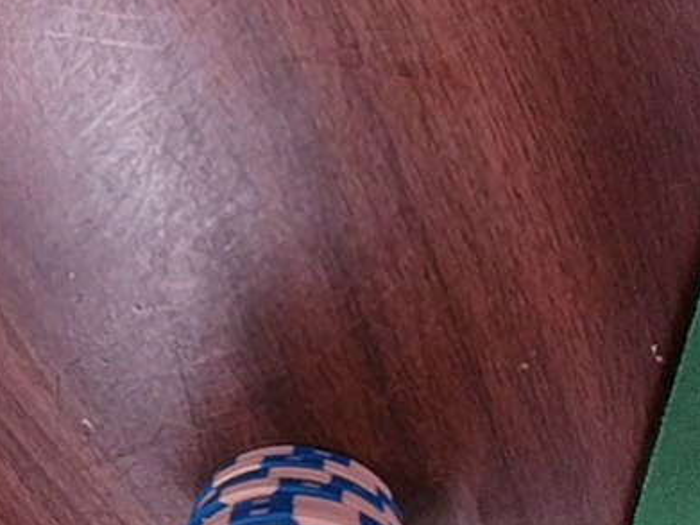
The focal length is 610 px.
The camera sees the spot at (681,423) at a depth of 10 centimetres.
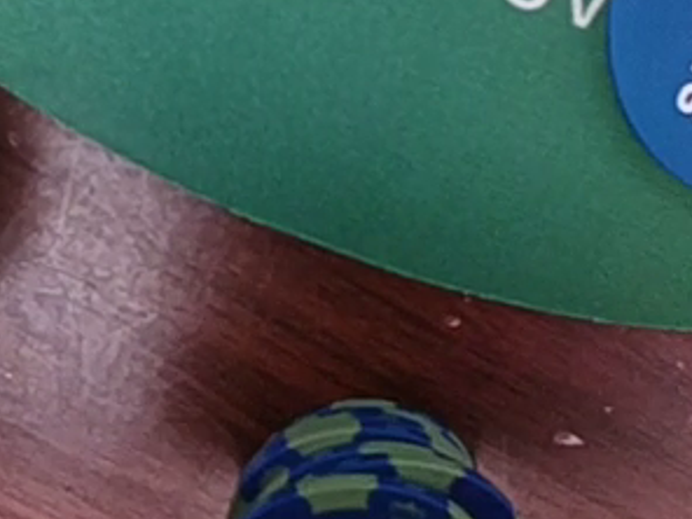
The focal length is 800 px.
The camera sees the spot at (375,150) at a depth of 11 centimetres.
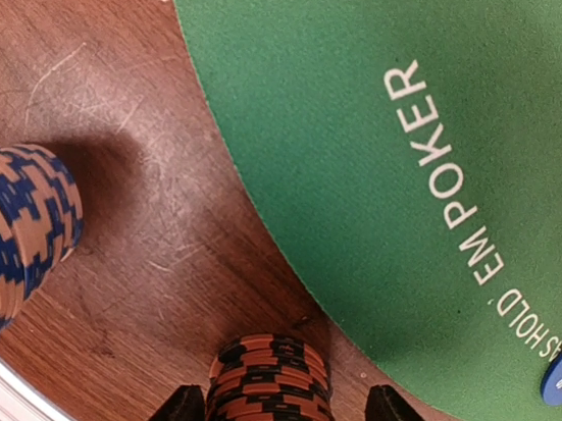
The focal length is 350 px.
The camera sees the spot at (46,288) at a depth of 10 centimetres.
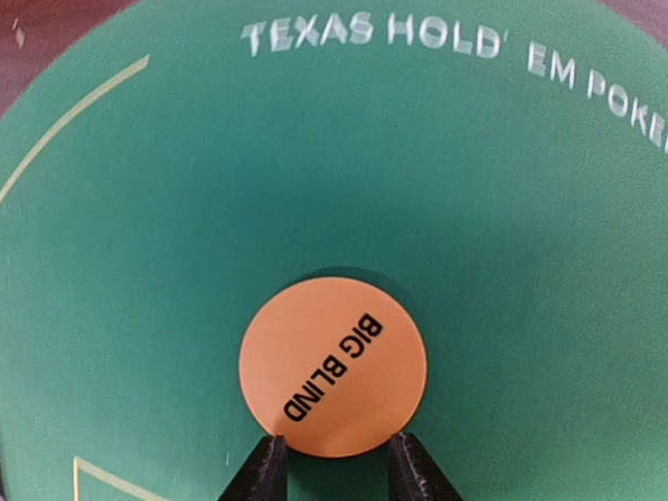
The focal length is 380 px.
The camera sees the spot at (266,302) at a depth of 10 centimetres.
